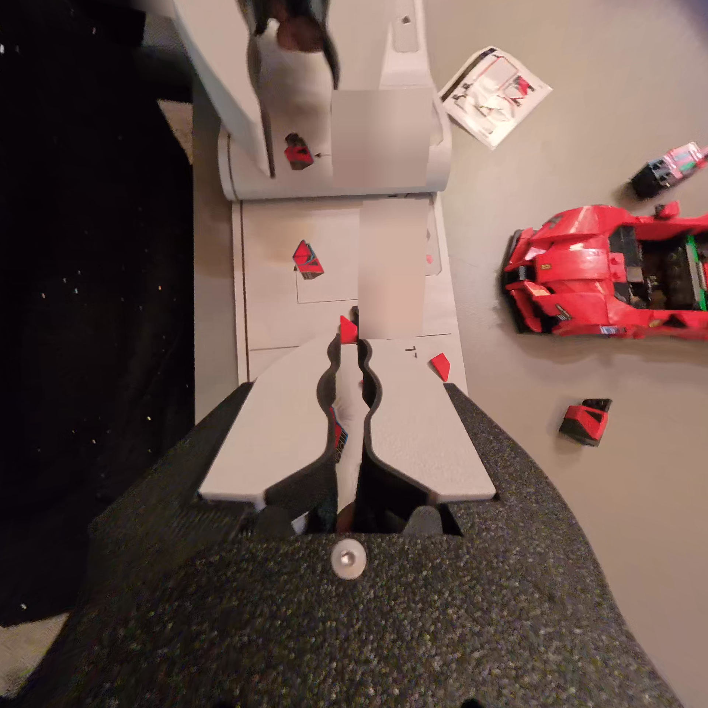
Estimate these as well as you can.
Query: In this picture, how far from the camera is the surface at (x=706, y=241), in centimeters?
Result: 16.8 centimeters
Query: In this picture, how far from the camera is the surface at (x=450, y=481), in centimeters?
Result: 6.7 centimeters
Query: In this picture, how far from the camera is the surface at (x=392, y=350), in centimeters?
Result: 11.3 centimeters
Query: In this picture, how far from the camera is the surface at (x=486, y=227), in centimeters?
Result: 18.4 centimeters
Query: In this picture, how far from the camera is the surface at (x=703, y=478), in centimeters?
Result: 16.2 centimeters
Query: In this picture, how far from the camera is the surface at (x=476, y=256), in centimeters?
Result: 18.1 centimeters
